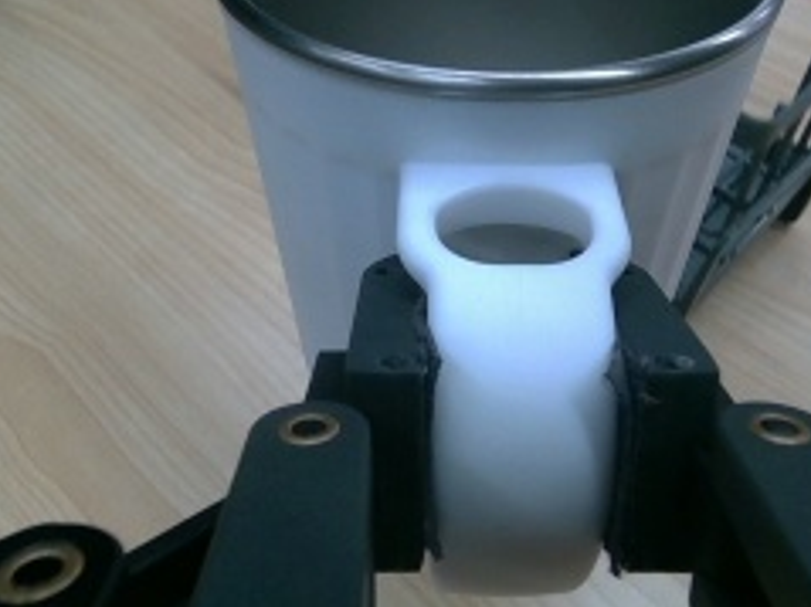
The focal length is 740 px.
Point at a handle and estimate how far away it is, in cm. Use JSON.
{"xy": [517, 293], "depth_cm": 8.2}
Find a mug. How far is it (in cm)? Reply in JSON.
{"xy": [453, 150], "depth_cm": 9.4}
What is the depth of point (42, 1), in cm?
40.9
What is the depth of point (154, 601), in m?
0.065
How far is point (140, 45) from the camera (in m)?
0.383
